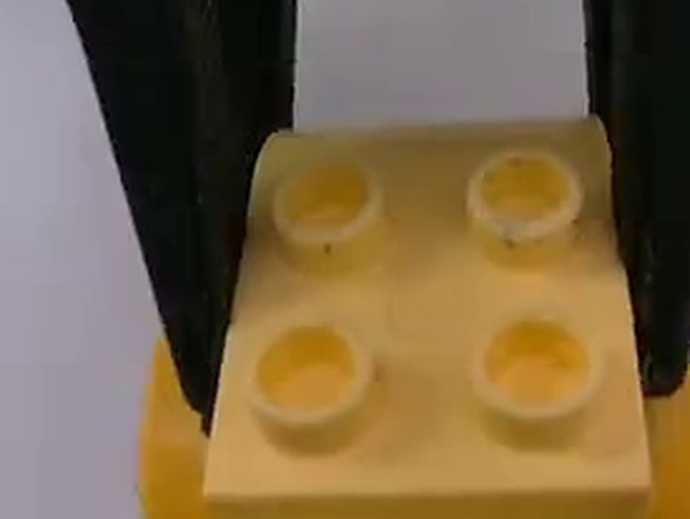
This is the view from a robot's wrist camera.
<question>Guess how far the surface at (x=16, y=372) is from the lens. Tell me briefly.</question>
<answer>Looks like 15 cm.</answer>
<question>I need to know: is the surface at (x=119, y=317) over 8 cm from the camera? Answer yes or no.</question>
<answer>Yes</answer>
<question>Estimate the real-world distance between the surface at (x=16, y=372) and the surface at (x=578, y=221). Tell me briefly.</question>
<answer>My estimate is 10 cm.</answer>
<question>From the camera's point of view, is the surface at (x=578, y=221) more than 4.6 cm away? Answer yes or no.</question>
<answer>Yes</answer>
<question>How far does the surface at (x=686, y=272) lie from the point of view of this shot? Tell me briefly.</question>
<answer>Close to 8 cm.</answer>
